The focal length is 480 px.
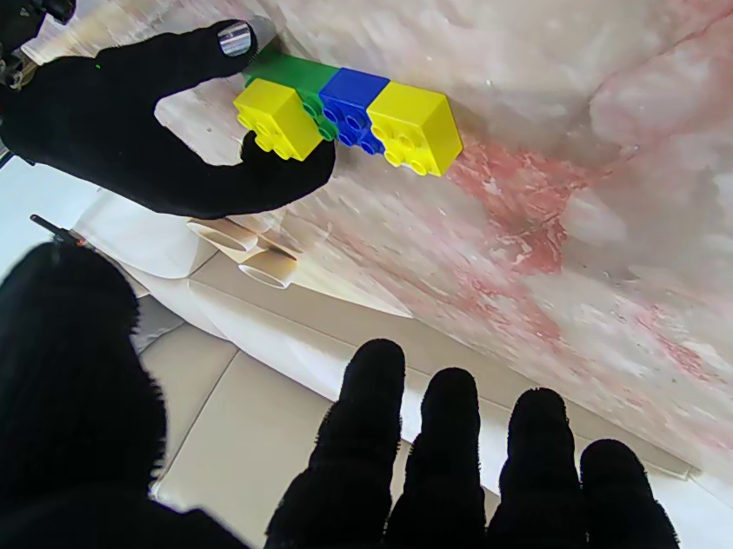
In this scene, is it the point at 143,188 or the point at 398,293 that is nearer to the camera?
the point at 143,188

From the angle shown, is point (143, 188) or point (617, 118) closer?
point (617, 118)

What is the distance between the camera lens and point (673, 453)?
1.383 feet

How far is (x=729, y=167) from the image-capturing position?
141mm

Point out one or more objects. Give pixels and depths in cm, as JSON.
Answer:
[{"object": "green brick", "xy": [290, 68], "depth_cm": 25.0}]

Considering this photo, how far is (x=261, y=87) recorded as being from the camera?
0.852ft

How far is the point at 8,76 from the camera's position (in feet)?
0.849

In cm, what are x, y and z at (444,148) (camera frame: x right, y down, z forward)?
(3.6, -5.7, 21.5)

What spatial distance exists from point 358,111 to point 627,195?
0.394 feet

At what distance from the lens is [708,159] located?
5.66 inches

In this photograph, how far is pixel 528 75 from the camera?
0.537ft

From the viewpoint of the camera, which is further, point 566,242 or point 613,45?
point 566,242

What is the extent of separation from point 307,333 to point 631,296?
1.698 ft

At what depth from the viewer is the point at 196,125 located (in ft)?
1.555

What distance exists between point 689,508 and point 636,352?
0.242m

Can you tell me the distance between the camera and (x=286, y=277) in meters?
0.784

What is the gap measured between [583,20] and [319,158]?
179 mm

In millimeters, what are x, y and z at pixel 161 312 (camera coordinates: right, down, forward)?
(-360, 68, 872)
